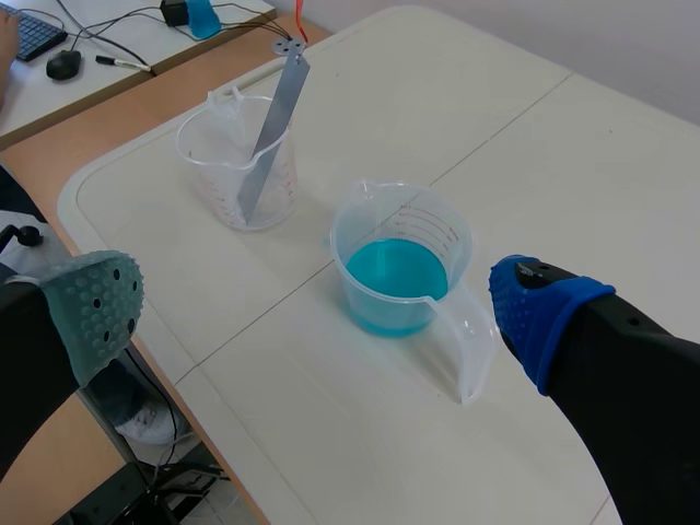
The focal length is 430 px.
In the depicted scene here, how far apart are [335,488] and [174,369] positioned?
5.74 inches

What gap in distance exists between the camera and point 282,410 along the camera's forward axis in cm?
29.8

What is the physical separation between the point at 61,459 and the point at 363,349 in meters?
0.417

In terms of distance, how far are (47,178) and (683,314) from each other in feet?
3.020

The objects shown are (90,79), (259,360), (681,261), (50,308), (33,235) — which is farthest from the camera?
(33,235)

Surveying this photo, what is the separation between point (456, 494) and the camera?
10.47 inches

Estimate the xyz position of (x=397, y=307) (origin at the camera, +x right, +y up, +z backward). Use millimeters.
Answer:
(26, -30, -268)

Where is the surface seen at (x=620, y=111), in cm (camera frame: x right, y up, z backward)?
(28.7, 16.2, -46.0)

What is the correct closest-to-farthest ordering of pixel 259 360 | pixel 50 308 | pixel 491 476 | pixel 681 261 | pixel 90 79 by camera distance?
1. pixel 50 308
2. pixel 491 476
3. pixel 259 360
4. pixel 681 261
5. pixel 90 79

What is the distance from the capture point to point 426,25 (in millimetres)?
572

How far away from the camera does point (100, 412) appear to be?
0.524 metres

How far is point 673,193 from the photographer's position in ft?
1.295

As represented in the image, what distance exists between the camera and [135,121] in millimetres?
825

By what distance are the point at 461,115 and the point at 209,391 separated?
1.214 ft

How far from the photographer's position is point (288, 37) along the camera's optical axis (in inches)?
38.29

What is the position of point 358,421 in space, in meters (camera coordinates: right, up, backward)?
(0.001, -0.111, -0.292)

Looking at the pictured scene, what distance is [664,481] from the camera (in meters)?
0.066

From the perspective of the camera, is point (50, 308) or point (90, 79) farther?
point (90, 79)

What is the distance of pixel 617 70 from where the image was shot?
590 millimetres

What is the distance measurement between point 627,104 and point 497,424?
393mm

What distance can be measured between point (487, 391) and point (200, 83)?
0.855 metres

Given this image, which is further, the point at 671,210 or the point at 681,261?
the point at 671,210

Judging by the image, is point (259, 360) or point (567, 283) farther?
point (259, 360)
